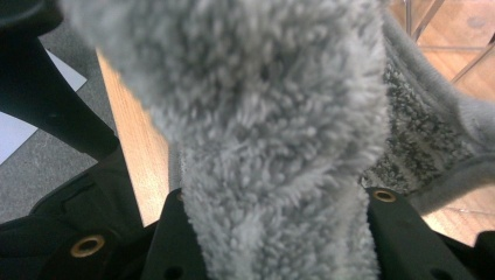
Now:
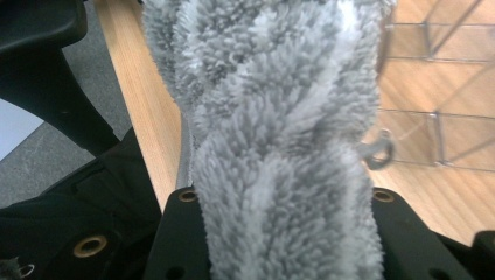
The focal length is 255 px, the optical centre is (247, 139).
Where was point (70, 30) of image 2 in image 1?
[41, 15]
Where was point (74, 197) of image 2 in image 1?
[60, 222]
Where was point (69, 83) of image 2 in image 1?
[55, 82]
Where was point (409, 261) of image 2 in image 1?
on the gripper
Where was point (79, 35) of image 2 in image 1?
[54, 22]
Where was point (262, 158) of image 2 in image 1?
moved
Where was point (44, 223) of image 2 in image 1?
[17, 262]
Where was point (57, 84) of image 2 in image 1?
[39, 84]
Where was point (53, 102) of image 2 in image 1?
[37, 104]
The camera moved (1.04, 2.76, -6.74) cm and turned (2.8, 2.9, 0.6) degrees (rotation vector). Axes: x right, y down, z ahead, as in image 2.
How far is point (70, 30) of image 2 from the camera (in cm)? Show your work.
In image 1: (41, 15)
Lens distortion: small
Without the rotation = (41, 15) rotated by (-2.8, -2.9, -0.6) degrees = (23, 27)
Shift in x = 23 − 70 = -47 px
Pixels from centre = 23 − 247 = -224 px
Depth = (focal length × move right − pixels from centre × move ahead) / shift = (255 × 1.04 − (-224) × (-6.74)) / (-47) = (265.2 − 1509.76) / (-47) = -1244.56 / (-47) = 26.5 cm
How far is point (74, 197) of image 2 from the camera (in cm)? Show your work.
In image 1: (60, 222)
Lens distortion: small
Without the rotation = (60, 222) rotated by (-2.8, -2.9, -0.6) degrees = (37, 242)
Shift in y = 242 − 197 = 45 px
Pixels from centre = 242 − 139 = 103 px
Depth = (focal length × move down − pixels from centre × move ahead) / shift = (255 × 2.76 − 103 × (-6.74)) / 45 = (703.8 − (-694.22)) / 45 = 1398.02 / 45 = 31.1 cm
